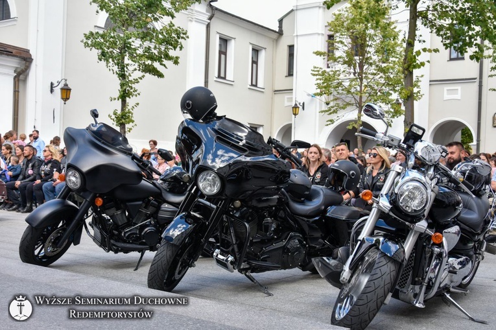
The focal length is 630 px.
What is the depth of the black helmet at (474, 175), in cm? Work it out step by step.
Endpoints: (451, 170), (491, 170)
Real span ≈ 34.2 cm
Span in the image = 491 - 451 = 40 px
Distance from the camera = focal length * real span / span in the image = 630 * 34.2 / 40 = 538.6 cm
